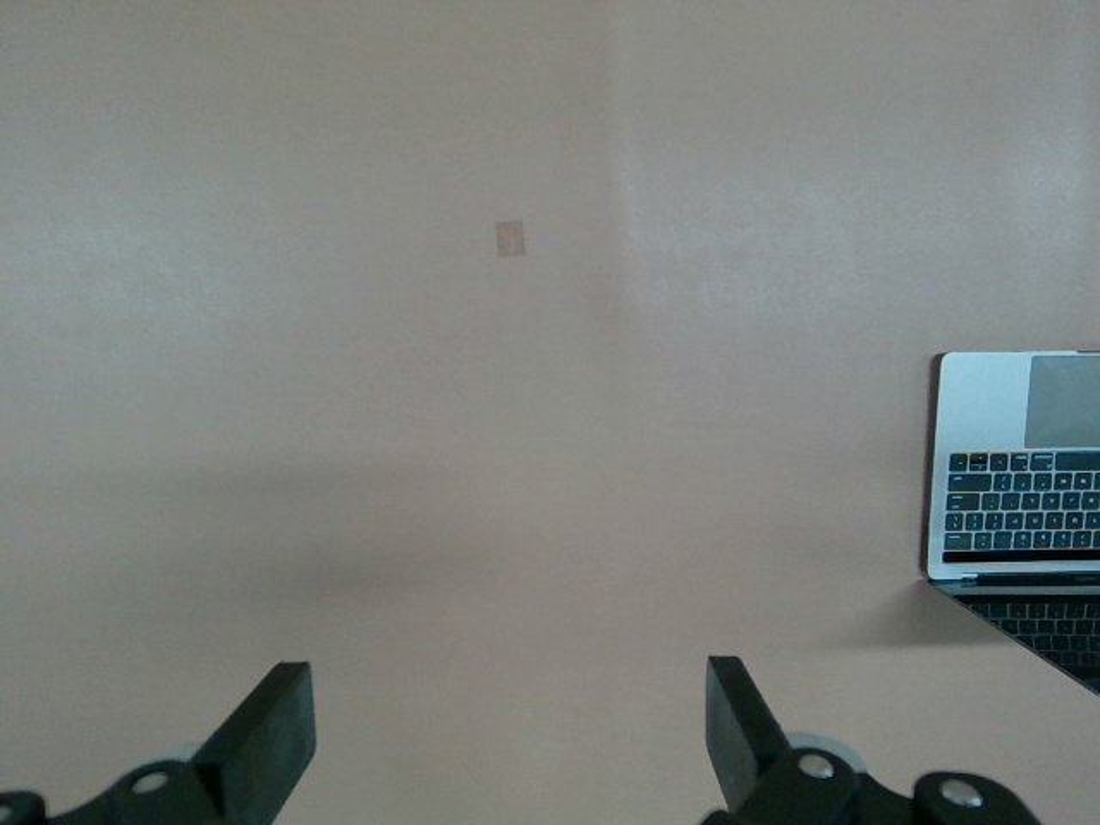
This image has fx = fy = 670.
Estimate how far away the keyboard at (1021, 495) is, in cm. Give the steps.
Actual span ≈ 9.2 cm
Edges: (1021, 452), (1021, 550)
Span in the image = 550 - 452 = 98 px
Distance from the camera = focal length * actual span / span in the image = 670 * 9.2 / 98 = 62.9 cm
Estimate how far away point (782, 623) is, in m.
0.615
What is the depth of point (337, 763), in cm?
62.0
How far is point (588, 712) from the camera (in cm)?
62.0
